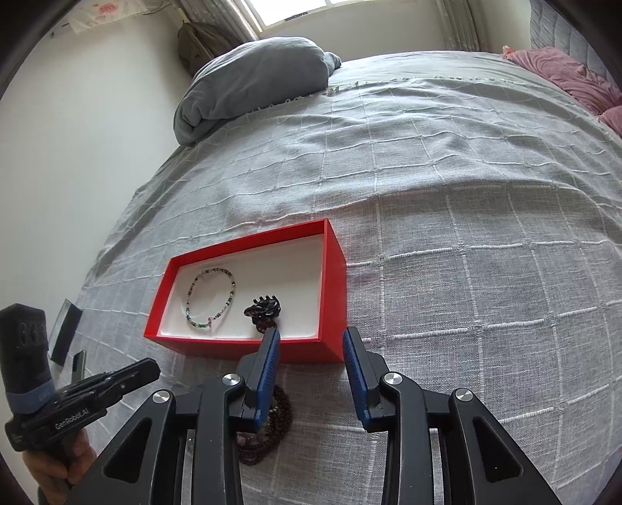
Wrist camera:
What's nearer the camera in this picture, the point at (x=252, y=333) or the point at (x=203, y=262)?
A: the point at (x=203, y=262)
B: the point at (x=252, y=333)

B: the point at (x=252, y=333)

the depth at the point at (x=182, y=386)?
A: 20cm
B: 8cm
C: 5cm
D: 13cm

A: 20cm

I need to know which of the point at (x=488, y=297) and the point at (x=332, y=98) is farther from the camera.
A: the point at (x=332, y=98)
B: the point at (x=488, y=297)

A: the point at (x=332, y=98)

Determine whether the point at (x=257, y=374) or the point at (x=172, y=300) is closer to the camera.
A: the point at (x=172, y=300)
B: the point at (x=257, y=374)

B: the point at (x=257, y=374)

